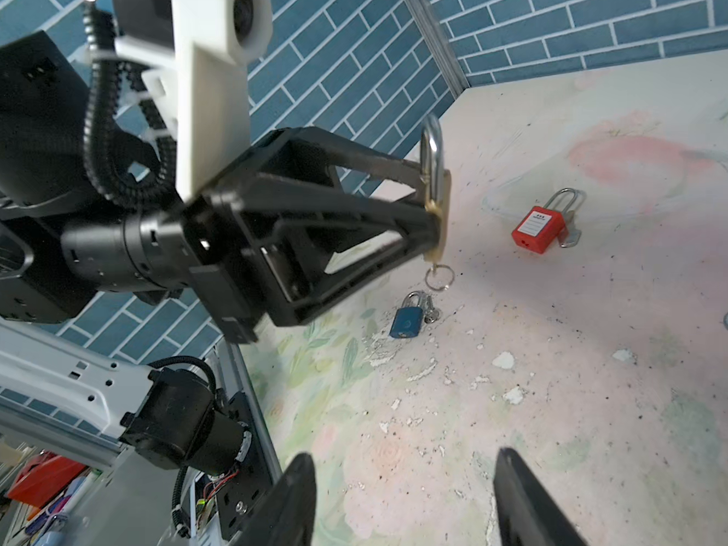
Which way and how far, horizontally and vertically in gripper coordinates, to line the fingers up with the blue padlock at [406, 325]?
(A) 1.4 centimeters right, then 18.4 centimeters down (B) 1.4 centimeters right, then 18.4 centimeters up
(A) 1.4 centimeters right, then 18.4 centimeters down
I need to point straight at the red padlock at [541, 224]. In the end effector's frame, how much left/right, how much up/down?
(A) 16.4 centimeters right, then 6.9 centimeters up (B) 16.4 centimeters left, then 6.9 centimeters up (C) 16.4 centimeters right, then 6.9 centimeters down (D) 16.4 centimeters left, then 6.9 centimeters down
(C) 16.4 centimeters right, then 6.9 centimeters down
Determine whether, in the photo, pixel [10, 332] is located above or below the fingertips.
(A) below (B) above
(B) above
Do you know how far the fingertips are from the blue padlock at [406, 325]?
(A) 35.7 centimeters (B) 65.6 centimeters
(A) 35.7 centimeters
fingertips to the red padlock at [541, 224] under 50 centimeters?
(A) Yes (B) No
(A) Yes
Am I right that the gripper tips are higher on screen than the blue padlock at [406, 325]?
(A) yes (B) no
(B) no
